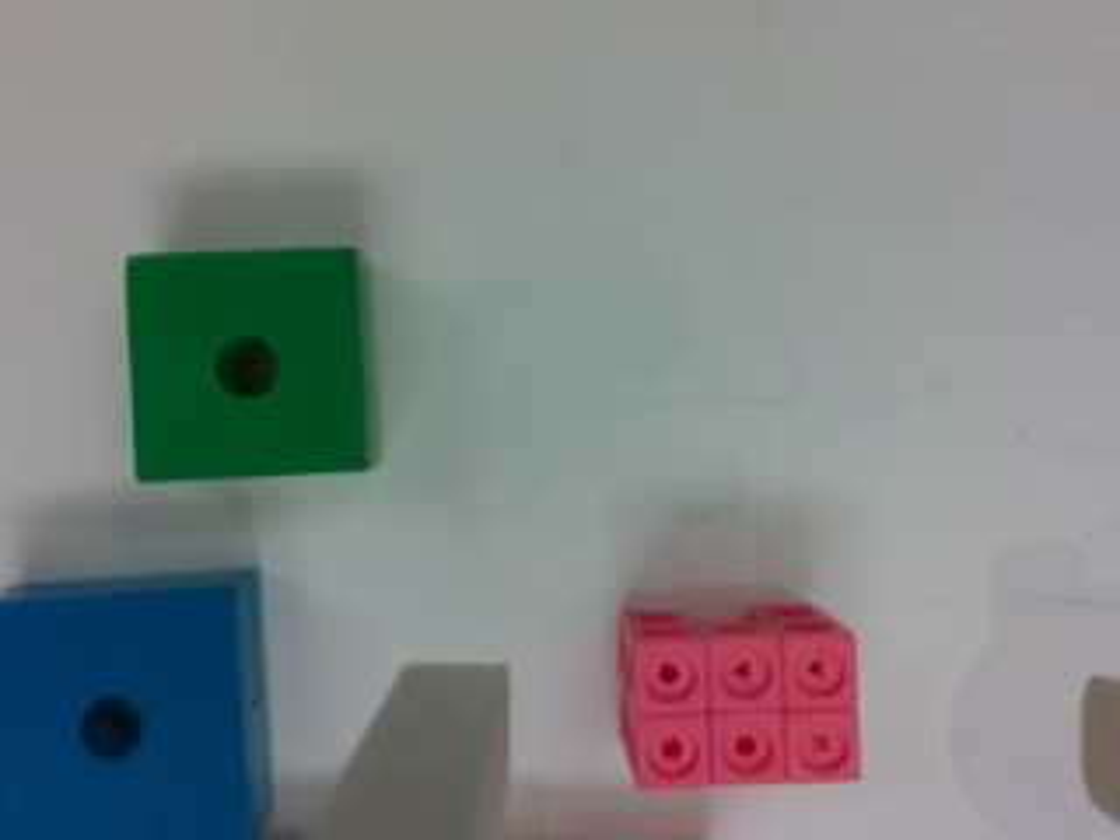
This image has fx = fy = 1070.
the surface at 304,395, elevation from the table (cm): 2.8
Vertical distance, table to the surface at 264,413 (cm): 2.9
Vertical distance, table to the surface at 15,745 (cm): 2.7
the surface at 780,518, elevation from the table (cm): 0.0
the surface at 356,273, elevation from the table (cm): 2.8
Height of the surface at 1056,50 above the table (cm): 0.0
